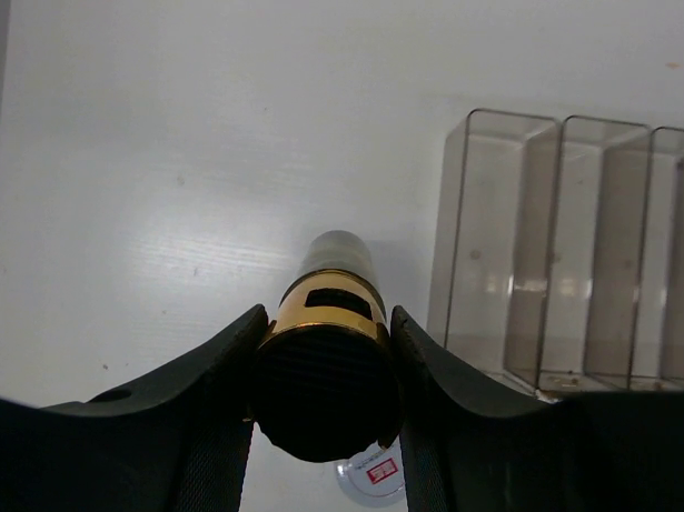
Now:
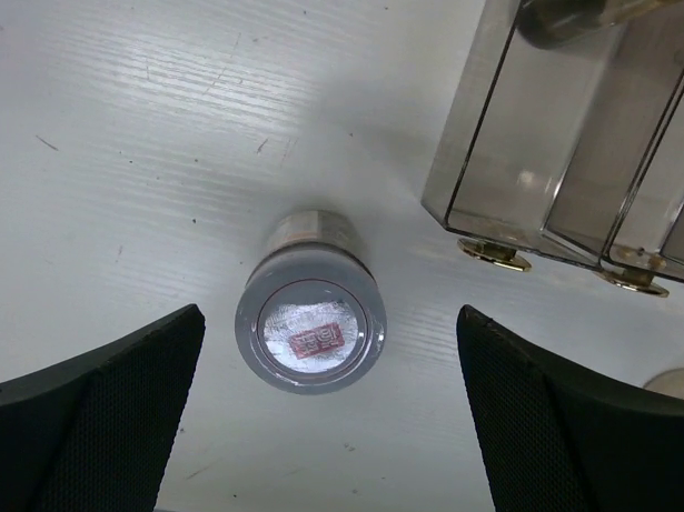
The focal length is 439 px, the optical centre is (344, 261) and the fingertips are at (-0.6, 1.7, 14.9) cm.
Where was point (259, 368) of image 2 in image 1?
[351, 493]
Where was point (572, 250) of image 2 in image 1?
[520, 384]
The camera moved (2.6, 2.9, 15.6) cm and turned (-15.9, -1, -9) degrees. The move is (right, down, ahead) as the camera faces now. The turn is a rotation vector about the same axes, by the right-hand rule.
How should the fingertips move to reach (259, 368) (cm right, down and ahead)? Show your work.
In image 1: (351, 493)
Lens distortion: small
Corrected for the turn = (351, 493) rotated by (15.9, 1, 9) degrees = (334, 353)
Disparity in x = 334 − 259 = 75 px
Pixels from centre = 334 − 344 = -10 px
Depth = (focal length × move right − pixels from centre × move ahead) / disparity = (439 × 2.6 − (-10) × 15.6) / 75 = (1141.4 − (-156)) / 75 = 1297.4 / 75 = 17.3 cm
Right of the camera = (x − centre x) × depth / focal length = (259 − 344) × 17.3 / 439 = -3.3 cm
Down from the camera = (y − centre y) × depth / focal length = (368 − 261) × 17.3 / 439 = 4.2 cm
From the fingertips = (right, down, depth) − fingertips = (-3.3, 4.2, 17.3) − (-0.6, 1.7, 14.9) = (-2.7, 2.5, 2.4) cm
Between the fingers? no
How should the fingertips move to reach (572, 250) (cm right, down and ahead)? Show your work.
In image 1: (520, 384)
Lens distortion: small
Corrected for the turn = (520, 384) rotated by (15.9, 1, 9) degrees = (509, 285)
Disparity in x = 509 − 572 = -63 px
Pixels from centre = 509 − 344 = 165 px
Depth = (focal length × move right − pixels from centre × move ahead) / disparity = (439 × 2.6 − 165 × 15.6) / (-63) = (1141.4 − 2574) / (-63) = -1432.6 / (-63) = 22.7 cm
Right of the camera = (x − centre x) × depth / focal length = (572 − 344) × 22.7 / 439 = 11.8 cm
Down from the camera = (y − centre y) × depth / focal length = (250 − 261) × 22.7 / 439 = -0.6 cm
From the fingertips = (right, down, depth) − fingertips = (11.8, -0.6, 22.7) − (-0.6, 1.7, 14.9) = (12.4, -2.3, 7.8) cm
Between the fingers? no
